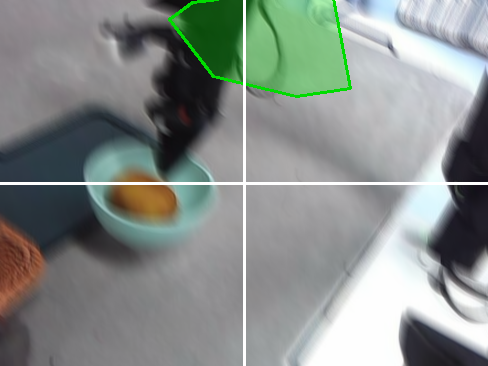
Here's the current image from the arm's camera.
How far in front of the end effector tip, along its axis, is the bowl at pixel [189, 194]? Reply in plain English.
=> 16.3 inches from the fingertips.
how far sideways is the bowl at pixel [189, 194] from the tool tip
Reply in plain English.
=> Close to 1.3 inches to the left.
